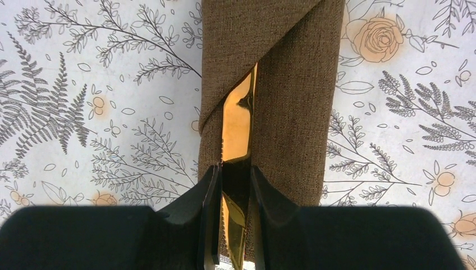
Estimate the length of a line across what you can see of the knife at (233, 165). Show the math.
Physical size ≈ 1.6 cm
Edge pixels: (222, 165), (250, 167)
Size in pixels = sqrt((250 - 222)^2 + (167 - 165)^2) = 28 px
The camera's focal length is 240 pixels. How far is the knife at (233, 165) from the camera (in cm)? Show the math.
Depth = focal length * physical size / size in pixels = 240 * 1.6 / 28 = 13.7 cm
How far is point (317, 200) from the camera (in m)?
0.153
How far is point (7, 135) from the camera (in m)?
0.199
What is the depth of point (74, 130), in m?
0.189
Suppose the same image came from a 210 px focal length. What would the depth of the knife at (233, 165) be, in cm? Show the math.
Depth = focal length * physical size / size in pixels = 210 * 1.6 / 28 = 12.0 cm
